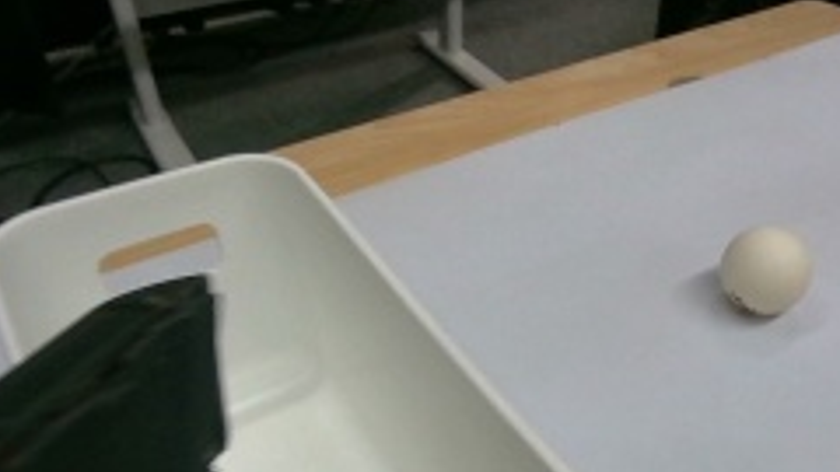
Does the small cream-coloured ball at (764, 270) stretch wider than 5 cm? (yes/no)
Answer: No.
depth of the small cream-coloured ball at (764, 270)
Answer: 329 mm.
